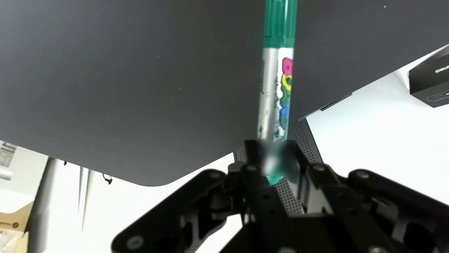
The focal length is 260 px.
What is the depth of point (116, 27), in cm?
28.8
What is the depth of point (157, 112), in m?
0.408
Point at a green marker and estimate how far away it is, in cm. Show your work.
Location: (279, 26)
Endpoints: (262, 69), (292, 71)
Size in the image = √((292 − 262)² + (71 − 69)²) = 30 px
Actual size ≈ 1.7 cm
Depth = focal length × actual size ÷ size in the image = 260 × 1.7 ÷ 30 = 14.7 cm
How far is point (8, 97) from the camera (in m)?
0.346
